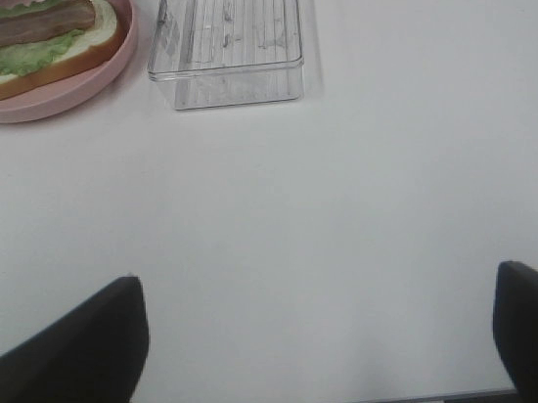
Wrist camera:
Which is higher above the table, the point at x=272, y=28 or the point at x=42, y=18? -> point at x=42, y=18
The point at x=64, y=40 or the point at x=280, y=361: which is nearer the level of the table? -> point at x=280, y=361
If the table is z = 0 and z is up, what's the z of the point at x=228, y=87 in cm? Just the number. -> 2.5
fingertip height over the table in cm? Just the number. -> 21.1
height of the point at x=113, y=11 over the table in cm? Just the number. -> 2.1
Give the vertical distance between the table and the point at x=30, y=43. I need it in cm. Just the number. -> 2.7
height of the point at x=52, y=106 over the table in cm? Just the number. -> 1.8
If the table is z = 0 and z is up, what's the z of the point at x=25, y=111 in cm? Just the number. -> 2.2
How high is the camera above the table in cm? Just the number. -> 32.8
